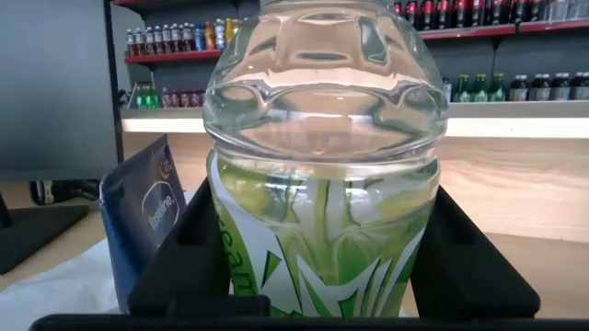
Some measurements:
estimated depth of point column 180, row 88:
73.2 inches
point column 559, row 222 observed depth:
14.9 inches
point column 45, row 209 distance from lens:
20.9 inches
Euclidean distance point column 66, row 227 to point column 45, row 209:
3.9 inches
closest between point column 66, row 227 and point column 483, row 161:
point column 483, row 161
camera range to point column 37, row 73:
15.6 inches
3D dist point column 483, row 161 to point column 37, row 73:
23.6 inches
